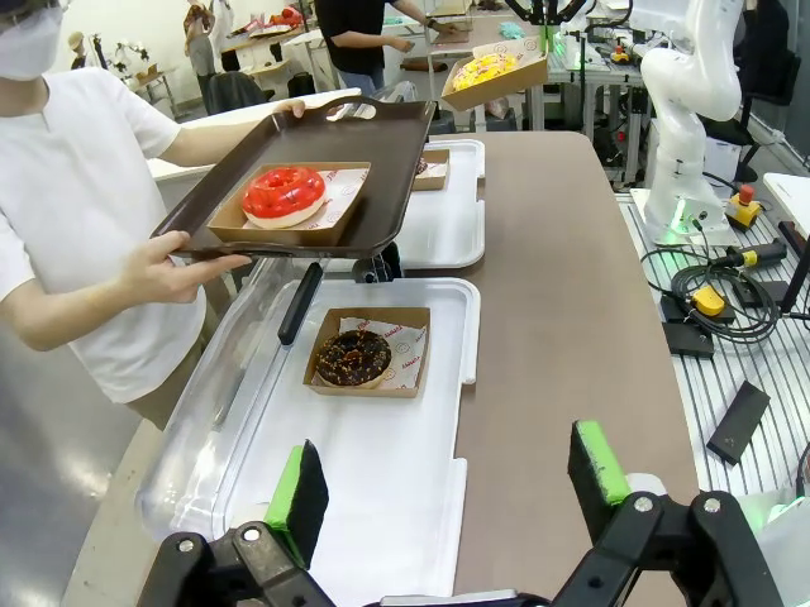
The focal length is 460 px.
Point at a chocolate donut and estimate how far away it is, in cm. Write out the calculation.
Position in the image: (352, 359)
Edges: (317, 357), (390, 360)
Size in pixels = sqrt((390 - 317)^2 + (360 - 357)^2) = 73 px
Actual size: about 9.2 cm
Depth = focal length * actual size / size in pixels = 460 * 9.2 / 73 = 58.0 cm
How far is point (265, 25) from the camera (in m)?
3.518
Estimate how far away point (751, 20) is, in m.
1.602
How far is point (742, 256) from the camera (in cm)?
76.4
